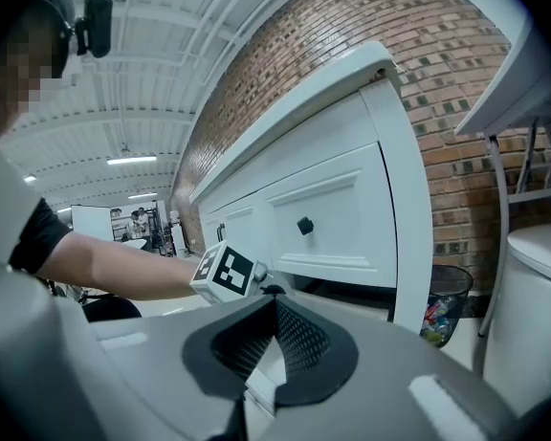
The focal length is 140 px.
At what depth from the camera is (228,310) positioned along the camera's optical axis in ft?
0.262

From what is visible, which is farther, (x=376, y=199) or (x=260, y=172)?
(x=260, y=172)

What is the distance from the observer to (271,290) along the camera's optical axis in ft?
0.814

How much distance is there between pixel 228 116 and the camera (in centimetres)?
130.6

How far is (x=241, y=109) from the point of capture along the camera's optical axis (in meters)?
1.127

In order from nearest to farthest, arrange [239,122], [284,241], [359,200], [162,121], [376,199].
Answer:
[376,199]
[359,200]
[284,241]
[239,122]
[162,121]

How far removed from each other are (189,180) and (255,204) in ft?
9.544

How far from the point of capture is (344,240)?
23.3cm

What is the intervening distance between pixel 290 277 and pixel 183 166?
372.1cm

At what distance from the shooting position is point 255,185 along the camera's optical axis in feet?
1.272

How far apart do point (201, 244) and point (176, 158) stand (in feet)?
8.407

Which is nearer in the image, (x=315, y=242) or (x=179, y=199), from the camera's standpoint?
(x=315, y=242)

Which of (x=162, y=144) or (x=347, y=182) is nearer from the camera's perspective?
(x=347, y=182)

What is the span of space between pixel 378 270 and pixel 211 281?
0.244 meters

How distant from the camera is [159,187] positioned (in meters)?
3.819

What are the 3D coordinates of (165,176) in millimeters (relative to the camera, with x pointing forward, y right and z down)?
(3845, -3455, -1415)

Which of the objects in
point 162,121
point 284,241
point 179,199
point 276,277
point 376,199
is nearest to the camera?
point 376,199

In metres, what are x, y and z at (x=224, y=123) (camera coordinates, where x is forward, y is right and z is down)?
(1.384, -0.561, -1.069)

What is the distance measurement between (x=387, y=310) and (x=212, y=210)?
721 millimetres

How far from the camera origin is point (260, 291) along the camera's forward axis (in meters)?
0.235

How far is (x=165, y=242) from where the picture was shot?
3430 mm

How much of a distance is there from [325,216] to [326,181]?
6.3 centimetres

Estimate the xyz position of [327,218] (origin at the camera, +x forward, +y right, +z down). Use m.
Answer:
(0.251, 0.093, -0.004)
